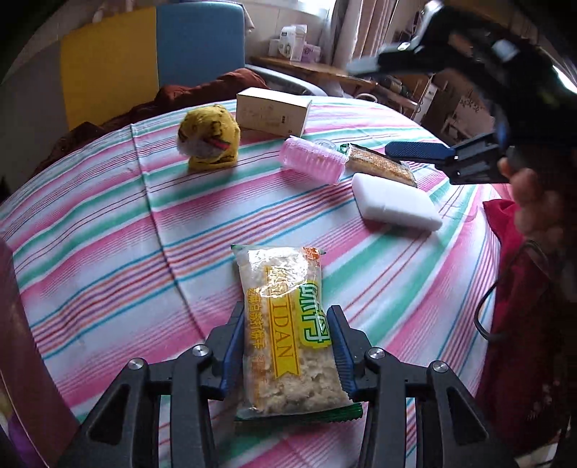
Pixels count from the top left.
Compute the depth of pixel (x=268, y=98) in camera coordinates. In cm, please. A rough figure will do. 24 cm
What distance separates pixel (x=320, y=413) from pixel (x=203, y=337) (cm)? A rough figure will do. 7 cm
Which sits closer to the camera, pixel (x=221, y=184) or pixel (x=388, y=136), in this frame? pixel (x=221, y=184)
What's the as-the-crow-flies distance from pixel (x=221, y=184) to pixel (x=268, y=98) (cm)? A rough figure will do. 15 cm
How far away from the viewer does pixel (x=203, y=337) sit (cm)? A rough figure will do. 11 cm
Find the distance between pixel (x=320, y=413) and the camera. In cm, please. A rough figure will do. 8 cm
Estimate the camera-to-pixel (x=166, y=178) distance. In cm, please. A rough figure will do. 19 cm
